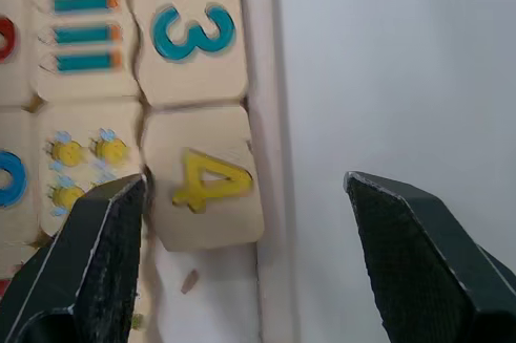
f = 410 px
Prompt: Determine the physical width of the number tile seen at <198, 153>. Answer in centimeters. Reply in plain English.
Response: Close to 2.7 centimetres.

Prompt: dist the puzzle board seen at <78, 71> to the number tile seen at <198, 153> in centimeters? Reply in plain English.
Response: Estimated: 3.9 centimetres.

